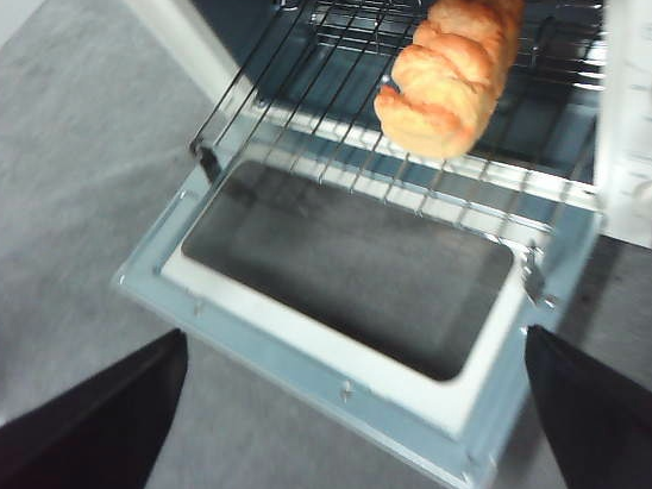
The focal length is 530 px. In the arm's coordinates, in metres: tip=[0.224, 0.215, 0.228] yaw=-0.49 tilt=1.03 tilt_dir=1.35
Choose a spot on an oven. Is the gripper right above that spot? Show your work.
Oven: pixel (376, 276)
Where the gripper would land: (514, 484)
Error right in the image ≈ -0.069 m
Error up in the image ≈ 0.130 m
Image right, in the arm's axes = (cos(yaw), sin(yaw)) = (cos(-0.49), sin(-0.49)) = (0.882, -0.471)
Image up, in the arm's axes = (-sin(yaw), cos(yaw)) = (0.471, 0.882)
Move = error right × image right + error up × image up = -0.069 × (0.882, -0.471) + 0.130 × (0.471, 0.882) = (0.000, 0.147) m
Goal = tip + move = (0.224, 0.215) + (0.000, 0.147) = (0.224, 0.362) m
Length of the move = √(0.000² + 0.147²) = 0.147 m
Lined up (within 0.02 m)? 0.147 ≥ 0.02, so no
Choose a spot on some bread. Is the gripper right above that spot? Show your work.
Bread: pixel (450, 75)
Where the gripper would land: (514, 484)
Error right in the image ≈ 0.016 m (measured in the arm's xy plane; from this camera angle, the point appears left of the landing spot)
Error up in the image ≈ 0.170 m
Image right, in the arm's axes = (cos(yaw), sin(yaw)) = (cos(-0.49), sin(-0.49)) = (0.882, -0.471)
Image up, in the arm's axes = (-sin(yaw), cos(yaw)) = (0.471, 0.882)
Move = error right × image right + error up × image up = 0.016 × (0.882, -0.471) + 0.170 × (0.471, 0.882) = (0.094, 0.142) m
Goal = tip + move = (0.224, 0.215) + (0.094, 0.142) = (0.318, 0.357) m
Length of the move = √(0.094² + 0.142²) = 0.170 m
Lined up (within 0.02 m)? 0.170 ≥ 0.02, so no
